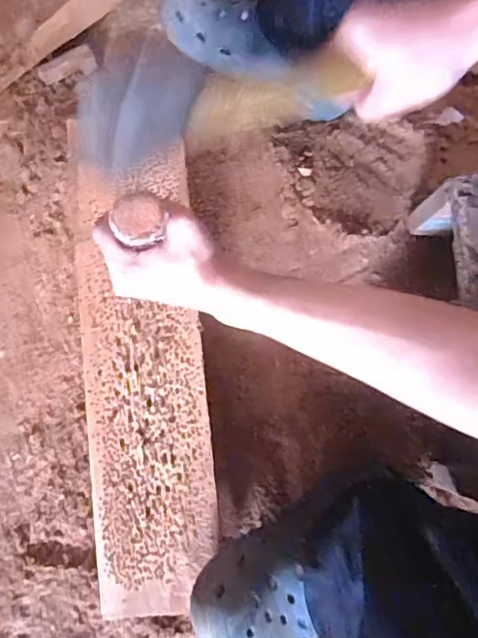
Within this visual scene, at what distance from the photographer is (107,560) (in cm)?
54.7

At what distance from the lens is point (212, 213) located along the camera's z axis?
65.3cm

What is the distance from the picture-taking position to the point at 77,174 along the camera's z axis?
57.6 centimetres

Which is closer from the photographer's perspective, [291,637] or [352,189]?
[291,637]

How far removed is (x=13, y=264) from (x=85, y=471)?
0.245 metres

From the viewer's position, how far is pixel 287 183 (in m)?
0.666

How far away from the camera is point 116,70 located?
67.3 centimetres

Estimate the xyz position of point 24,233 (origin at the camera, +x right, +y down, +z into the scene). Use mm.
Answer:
(-251, -100, 625)

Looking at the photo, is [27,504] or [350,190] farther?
[350,190]

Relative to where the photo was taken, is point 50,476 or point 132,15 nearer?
point 50,476

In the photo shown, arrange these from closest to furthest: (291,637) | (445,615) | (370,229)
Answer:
(445,615) → (291,637) → (370,229)

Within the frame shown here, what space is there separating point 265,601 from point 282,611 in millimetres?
20

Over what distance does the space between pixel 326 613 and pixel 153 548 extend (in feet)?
0.535

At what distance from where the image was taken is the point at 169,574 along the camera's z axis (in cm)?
55.3

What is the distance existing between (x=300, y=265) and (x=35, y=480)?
388 mm

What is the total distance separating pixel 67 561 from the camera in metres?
0.594

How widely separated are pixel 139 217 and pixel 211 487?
0.303 meters

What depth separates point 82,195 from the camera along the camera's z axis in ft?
1.878

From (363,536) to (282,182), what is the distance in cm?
38.2

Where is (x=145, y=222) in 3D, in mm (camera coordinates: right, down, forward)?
(-64, -66, 370)

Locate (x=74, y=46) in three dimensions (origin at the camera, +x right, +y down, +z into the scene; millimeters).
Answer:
(-206, -342, 654)

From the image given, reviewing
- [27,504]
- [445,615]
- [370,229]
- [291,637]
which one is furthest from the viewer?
[370,229]

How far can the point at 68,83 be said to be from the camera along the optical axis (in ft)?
2.161
